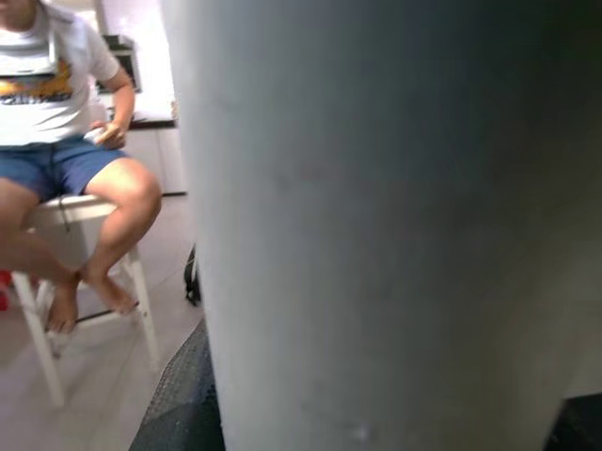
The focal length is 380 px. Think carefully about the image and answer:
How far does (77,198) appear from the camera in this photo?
37.85 inches

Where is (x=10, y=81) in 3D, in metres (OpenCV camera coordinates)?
(-0.713, -0.350, 0.927)

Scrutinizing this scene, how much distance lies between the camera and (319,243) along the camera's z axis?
4.8cm

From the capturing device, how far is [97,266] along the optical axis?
1.031m

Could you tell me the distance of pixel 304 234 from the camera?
0.159ft

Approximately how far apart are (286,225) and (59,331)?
112.4 centimetres

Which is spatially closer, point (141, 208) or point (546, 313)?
point (546, 313)

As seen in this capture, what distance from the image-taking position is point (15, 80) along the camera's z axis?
93.1cm

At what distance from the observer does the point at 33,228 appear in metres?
0.928

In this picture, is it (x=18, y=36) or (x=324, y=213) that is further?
(x=18, y=36)

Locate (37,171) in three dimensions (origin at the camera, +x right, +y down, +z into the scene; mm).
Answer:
(-655, -129, 935)

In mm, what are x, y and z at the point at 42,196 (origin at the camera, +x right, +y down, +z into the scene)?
(-632, -65, 923)

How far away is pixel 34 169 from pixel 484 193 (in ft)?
3.695

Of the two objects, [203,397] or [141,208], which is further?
[141,208]

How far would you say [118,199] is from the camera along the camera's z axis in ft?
3.173

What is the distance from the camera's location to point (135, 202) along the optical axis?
97.6cm

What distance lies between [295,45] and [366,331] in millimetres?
36

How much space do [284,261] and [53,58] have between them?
1180 mm

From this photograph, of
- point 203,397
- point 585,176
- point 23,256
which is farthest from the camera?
point 23,256

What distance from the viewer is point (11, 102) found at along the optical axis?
0.936 meters

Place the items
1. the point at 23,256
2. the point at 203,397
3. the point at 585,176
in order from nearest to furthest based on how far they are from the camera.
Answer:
the point at 585,176
the point at 203,397
the point at 23,256

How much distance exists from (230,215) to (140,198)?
1.016 meters

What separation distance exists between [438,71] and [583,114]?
15 mm
